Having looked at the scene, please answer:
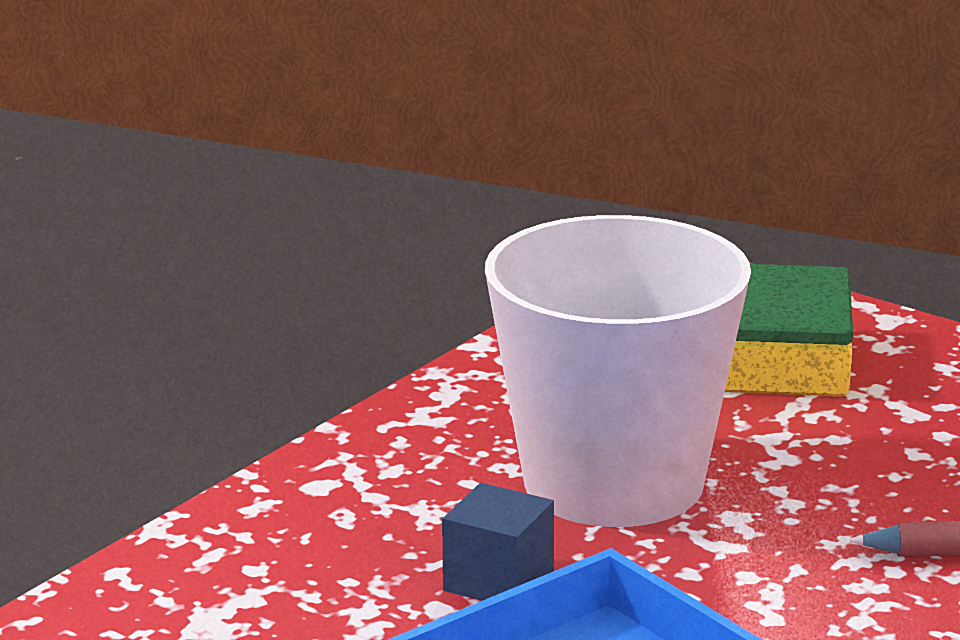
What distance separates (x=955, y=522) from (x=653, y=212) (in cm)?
29.8

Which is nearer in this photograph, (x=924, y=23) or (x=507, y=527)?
(x=507, y=527)

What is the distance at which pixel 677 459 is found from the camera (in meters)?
0.886

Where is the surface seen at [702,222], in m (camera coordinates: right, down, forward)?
(0.093, -0.041, 1.128)

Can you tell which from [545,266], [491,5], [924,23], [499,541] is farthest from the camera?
[491,5]

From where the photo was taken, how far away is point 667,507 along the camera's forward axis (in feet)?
2.939

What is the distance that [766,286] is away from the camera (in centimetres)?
100.2

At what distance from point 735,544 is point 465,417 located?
0.128 meters

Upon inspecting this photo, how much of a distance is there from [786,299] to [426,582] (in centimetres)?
20.5

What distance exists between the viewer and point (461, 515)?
2.784 feet

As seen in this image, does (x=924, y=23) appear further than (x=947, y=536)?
Yes

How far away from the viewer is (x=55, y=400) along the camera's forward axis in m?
0.982

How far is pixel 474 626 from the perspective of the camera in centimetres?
80.9

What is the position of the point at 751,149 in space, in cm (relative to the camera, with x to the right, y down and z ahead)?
(13.8, -8.6, 136.4)

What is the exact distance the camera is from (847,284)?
1003 mm

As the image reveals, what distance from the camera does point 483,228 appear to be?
1123 mm

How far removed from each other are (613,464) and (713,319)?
0.060 m
